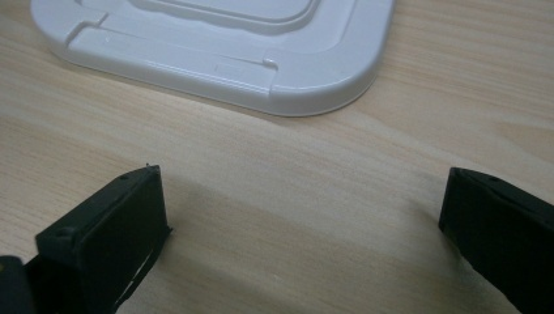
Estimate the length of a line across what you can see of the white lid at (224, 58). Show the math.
True span ≈ 14.0 cm
Edge pixels: (62, 58), (378, 58)
Span in the image = 378 - 62 = 316 px
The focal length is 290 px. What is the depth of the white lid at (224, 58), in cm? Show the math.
Distance = focal length · true span / span in the image = 290 · 14.0 / 316 = 12.8 cm
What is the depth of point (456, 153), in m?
0.109
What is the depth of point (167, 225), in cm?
9.7
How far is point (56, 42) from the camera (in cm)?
12.5
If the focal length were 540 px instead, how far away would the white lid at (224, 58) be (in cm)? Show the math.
Distance = focal length · true span / span in the image = 540 · 14.0 / 316 = 23.9 cm
